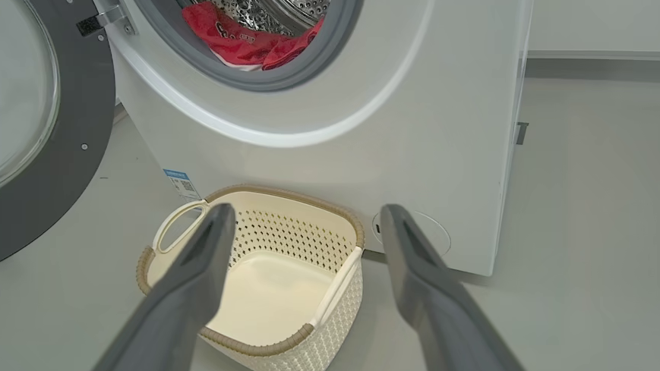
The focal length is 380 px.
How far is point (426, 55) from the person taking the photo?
13.11 inches

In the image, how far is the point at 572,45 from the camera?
0.784m

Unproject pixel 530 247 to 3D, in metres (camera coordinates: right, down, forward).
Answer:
(0.273, 0.085, 0.545)

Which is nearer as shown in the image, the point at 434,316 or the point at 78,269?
the point at 434,316

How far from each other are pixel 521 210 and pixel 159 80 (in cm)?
56.9

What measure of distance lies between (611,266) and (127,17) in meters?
0.690

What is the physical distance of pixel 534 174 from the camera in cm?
64.9

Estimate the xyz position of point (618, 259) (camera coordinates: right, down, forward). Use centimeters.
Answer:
(36.6, 9.5, 50.9)

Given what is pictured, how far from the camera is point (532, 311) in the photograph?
0.477 metres

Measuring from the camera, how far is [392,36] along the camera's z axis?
0.344m

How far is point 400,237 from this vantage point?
0.097m

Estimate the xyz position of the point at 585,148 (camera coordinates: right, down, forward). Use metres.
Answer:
(0.430, -0.064, 0.674)

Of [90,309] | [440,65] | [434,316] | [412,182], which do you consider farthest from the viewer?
[90,309]

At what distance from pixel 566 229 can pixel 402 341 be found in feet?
0.944

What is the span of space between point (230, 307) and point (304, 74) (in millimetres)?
350

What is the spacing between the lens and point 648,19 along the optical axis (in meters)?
0.706

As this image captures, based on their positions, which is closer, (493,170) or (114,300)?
(493,170)

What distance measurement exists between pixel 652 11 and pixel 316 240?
728 mm

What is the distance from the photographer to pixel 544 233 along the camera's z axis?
559mm

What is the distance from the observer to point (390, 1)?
326 millimetres

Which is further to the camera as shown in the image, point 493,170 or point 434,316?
point 493,170

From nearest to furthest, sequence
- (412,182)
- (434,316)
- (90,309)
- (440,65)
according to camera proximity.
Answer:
(434,316), (440,65), (412,182), (90,309)

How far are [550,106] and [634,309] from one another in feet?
1.464
